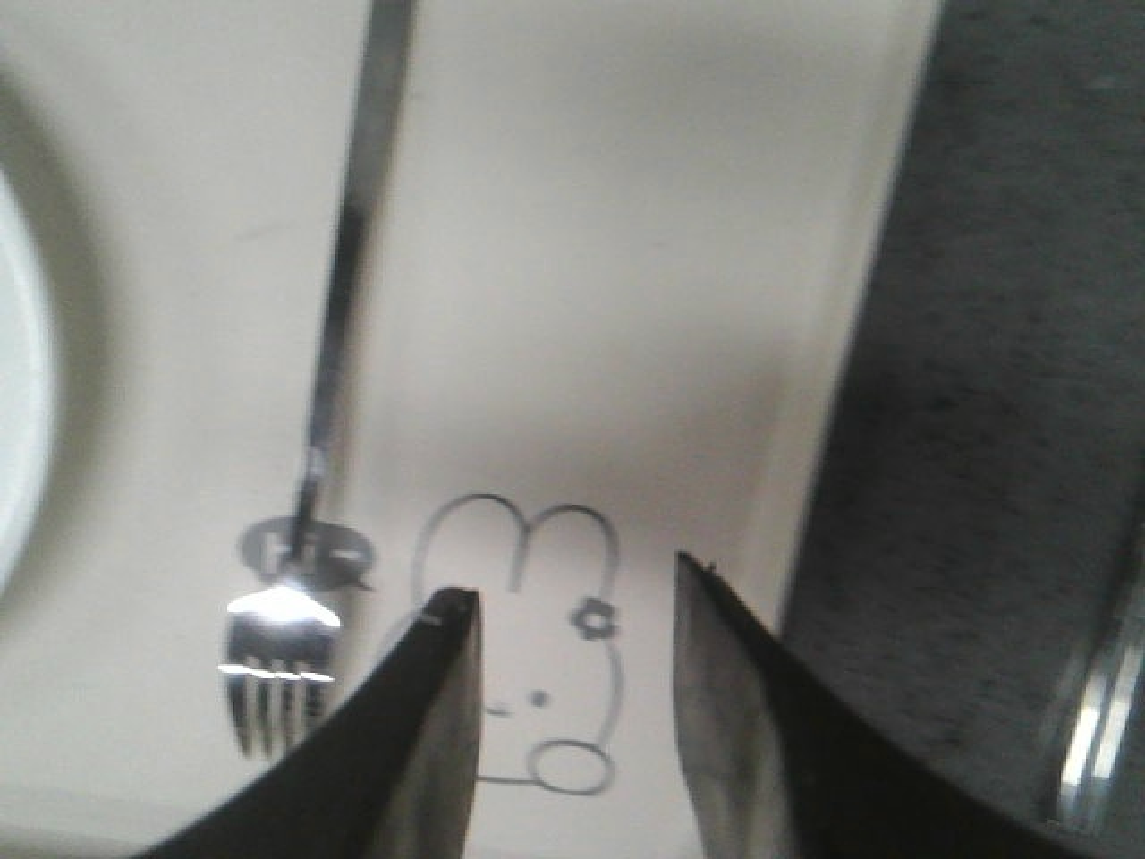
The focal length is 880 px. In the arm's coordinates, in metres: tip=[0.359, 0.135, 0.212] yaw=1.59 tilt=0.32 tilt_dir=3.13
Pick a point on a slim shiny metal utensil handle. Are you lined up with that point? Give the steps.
Slim shiny metal utensil handle: pixel (383, 99)
Going straight down, the gripper lands at: (581, 526)
Gap right in the picture ≈ -0.042 m
Gap up in the picture ≈ 0.101 m
Picture right, in the arm's axes = (cos(yaw), sin(yaw)) = (cos(1.59), sin(1.59)) = (-0.019, 1.000)
Picture up, in the arm's axes = (-sin(yaw), cos(yaw)) = (-1.000, -0.019)
Move = gap right * picture right + gap up * picture up = -0.042 * (-0.019, 1.000) + 0.101 * (-1.000, -0.019) = (-0.100, -0.044) m
New position = tip + move = (0.359, 0.135) + (-0.100, -0.044) = (0.259, 0.091) m
Distance to move = sqrt((-0.100)^2 + (-0.044)^2) = 0.109 m
Lined up (within 0.02 m)? 0.109 >= 0.02, so no
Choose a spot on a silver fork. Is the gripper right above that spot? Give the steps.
Silver fork: pixel (283, 634)
Going straight down, the gripper lands at: (581, 526)
Gap right in the picture ≈ -0.071 m
Gap up in the picture ≈ -0.023 m
Picture right, in the arm's axes = (cos(yaw), sin(yaw)) = (cos(1.59), sin(1.59)) = (-0.019, 1.000)
Picture up, in the arm's axes = (-sin(yaw), cos(yaw)) = (-1.000, -0.019)
Move = gap right * picture right + gap up * picture up = -0.071 * (-0.019, 1.000) + (-0.023) * (-1.000, -0.019) = (0.024, -0.071) m
New position = tip + move = (0.359, 0.135) + (0.024, -0.071) = (0.383, 0.064) m
Distance to move = sqrt(0.024^2 + (-0.071)^2) = 0.075 m
Lined up (within 0.02 m)? 0.075 >= 0.02, so no
